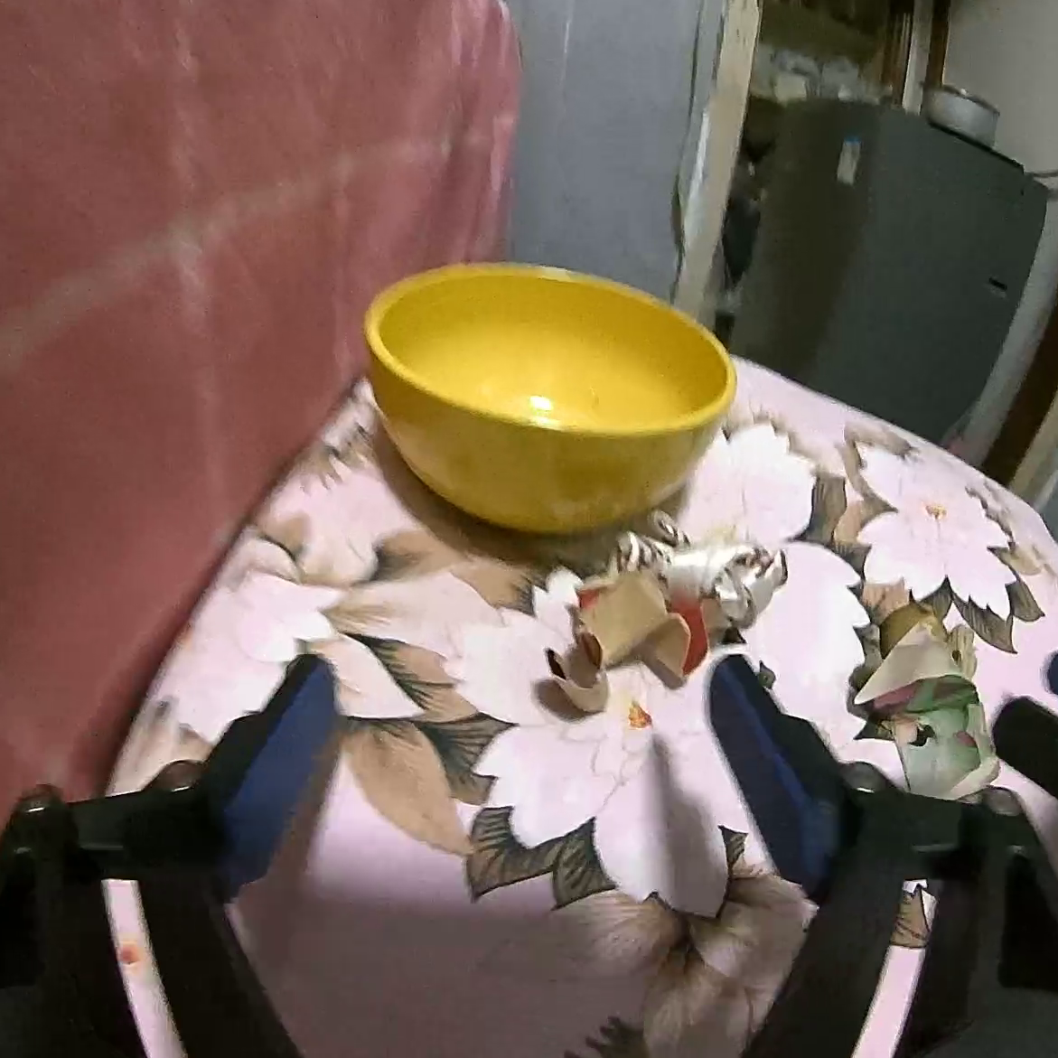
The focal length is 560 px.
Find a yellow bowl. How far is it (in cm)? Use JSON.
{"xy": [556, 401], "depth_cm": 25.9}
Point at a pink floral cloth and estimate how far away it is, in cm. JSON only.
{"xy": [520, 886], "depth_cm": 10.7}
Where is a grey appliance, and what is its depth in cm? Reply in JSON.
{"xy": [882, 287], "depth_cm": 82.0}
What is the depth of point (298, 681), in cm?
9.6
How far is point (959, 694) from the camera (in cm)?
13.5
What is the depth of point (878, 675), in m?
0.15
